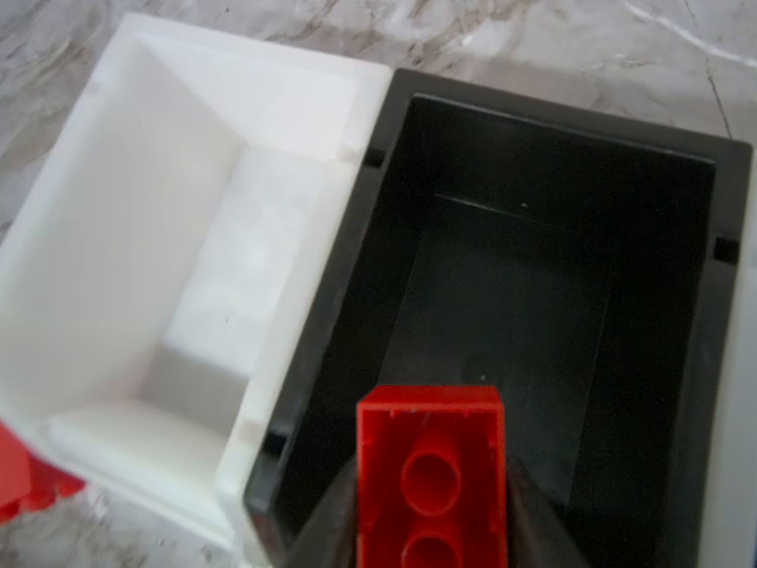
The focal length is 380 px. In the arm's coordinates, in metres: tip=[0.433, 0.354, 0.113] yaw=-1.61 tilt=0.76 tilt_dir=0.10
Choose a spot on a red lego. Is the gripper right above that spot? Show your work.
Red lego: at (432, 539)
Spot straight below the gripper: (428, 479)
Gap right in the picture ≈ 0.002 m
Gap up in the picture ≈ -0.010 m
Picture right, in the arm's axes = (cos(yaw), sin(yaw)) = (cos(-1.61), sin(-1.61)) = (-0.039, -0.999)
Picture up, in the arm's axes = (-sin(yaw), cos(yaw)) = (0.999, -0.039)
Move = gap right × picture right + gap up × picture up = 0.002 × (-0.039, -0.999) + (-0.010) × (0.999, -0.039) = (-0.010, -0.002) m
Goal = tip + move = (0.433, 0.354) + (-0.010, -0.002) = (0.423, 0.352) m
Distance to move = √((-0.010)² + (-0.002)²) = 0.010 m
Lined up (within 0.02 m)? 0.010 < 0.02, so yes
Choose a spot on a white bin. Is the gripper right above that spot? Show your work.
White bin: at (123, 344)
Spot straight below the gripper: (428, 479)
Gap right in the picture ≈ -0.159 m
Gap up in the picture ≈ 0.041 m
Picture right, in the arm's axes = (cos(yaw), sin(yaw)) = (cos(-1.61), sin(-1.61)) = (-0.039, -0.999)
Picture up, in the arm's axes = (-sin(yaw), cos(yaw)) = (0.999, -0.039)
Move = gap right × picture right + gap up × picture up = -0.159 × (-0.039, -0.999) + 0.041 × (0.999, -0.039) = (0.047, 0.157) m
Goal = tip + move = (0.433, 0.354) + (0.047, 0.157) = (0.480, 0.511) m
Distance to move = √(0.047² + 0.157²) = 0.164 m
Lined up (within 0.02 m)? 0.164 ≥ 0.02, so no
